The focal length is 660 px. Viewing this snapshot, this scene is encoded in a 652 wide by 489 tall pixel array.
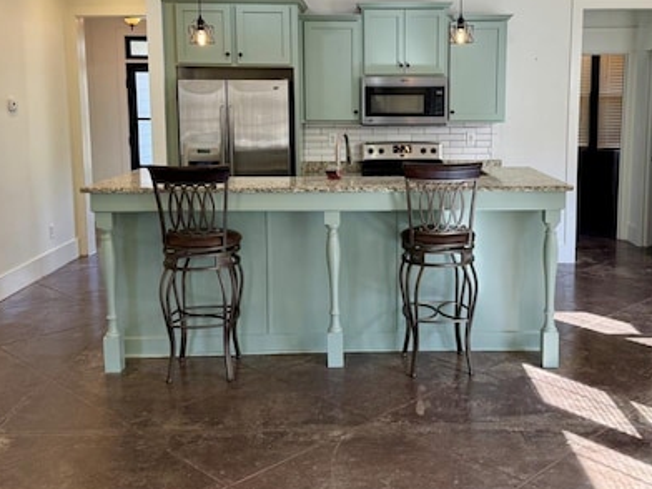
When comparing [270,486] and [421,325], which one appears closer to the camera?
[270,486]

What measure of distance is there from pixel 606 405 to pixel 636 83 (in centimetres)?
461

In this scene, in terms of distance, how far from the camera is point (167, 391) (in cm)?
349

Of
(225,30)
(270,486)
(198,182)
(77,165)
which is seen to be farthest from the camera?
(77,165)

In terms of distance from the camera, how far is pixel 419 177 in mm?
3284

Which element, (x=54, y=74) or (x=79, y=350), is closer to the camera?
(x=79, y=350)

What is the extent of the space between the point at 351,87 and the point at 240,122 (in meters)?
1.00

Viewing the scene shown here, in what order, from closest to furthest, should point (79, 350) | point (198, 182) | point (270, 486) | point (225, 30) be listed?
point (270, 486)
point (198, 182)
point (79, 350)
point (225, 30)

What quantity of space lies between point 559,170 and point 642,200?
4.70 feet

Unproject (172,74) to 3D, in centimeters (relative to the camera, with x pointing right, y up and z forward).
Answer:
(-126, 141, 544)

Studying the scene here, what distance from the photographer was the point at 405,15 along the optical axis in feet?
17.8

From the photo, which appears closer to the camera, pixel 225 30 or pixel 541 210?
pixel 541 210

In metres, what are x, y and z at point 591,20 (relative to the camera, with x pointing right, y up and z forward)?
(2.78, 2.34, 6.56)

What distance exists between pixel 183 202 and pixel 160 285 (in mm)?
468

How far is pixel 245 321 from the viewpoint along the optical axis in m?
3.95

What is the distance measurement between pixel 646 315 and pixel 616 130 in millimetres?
3866

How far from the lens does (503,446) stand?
110 inches

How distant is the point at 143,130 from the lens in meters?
7.53

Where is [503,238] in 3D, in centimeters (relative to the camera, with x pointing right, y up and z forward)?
(104, 4, 380)

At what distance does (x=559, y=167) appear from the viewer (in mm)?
5859

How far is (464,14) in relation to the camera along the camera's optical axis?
220 inches

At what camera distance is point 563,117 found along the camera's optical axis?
5765mm

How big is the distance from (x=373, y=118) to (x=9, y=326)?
3129 mm
